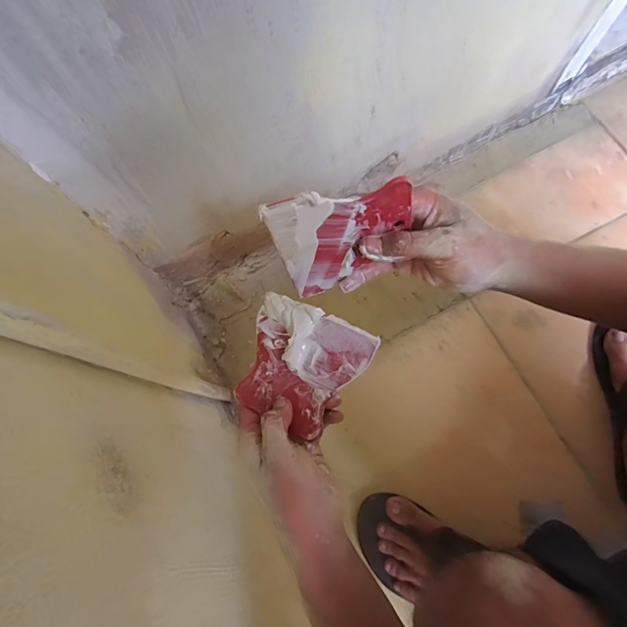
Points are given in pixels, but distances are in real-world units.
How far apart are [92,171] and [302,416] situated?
0.930ft

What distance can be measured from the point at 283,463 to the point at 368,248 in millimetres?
185

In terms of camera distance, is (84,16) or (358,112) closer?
(84,16)

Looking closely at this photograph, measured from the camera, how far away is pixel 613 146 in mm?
716

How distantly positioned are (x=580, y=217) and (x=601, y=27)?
0.923 ft

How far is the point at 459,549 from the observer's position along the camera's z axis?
549 mm

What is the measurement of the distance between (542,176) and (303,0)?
0.60m

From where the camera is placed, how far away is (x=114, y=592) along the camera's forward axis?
0.19 m

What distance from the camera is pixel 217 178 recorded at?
411 mm

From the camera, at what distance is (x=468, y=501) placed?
2.001 feet

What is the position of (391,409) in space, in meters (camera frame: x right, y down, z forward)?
(0.124, 0.151, 0.640)

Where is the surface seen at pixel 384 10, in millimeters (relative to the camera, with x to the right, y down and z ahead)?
(62, -263, 330)

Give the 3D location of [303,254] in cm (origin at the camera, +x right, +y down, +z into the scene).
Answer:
(-0.8, -4.9, 32.2)

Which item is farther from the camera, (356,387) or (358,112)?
(356,387)

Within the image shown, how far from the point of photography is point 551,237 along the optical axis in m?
0.68

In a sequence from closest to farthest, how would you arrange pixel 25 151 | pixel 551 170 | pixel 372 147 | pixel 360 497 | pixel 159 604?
pixel 159 604, pixel 25 151, pixel 372 147, pixel 360 497, pixel 551 170

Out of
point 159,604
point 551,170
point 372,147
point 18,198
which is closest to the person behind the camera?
point 159,604

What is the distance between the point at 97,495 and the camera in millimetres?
205

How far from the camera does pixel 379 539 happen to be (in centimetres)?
58.2

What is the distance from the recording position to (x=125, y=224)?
0.41m

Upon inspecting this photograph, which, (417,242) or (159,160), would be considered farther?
(159,160)

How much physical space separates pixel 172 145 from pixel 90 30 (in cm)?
11.5

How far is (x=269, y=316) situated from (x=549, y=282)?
25.1 cm
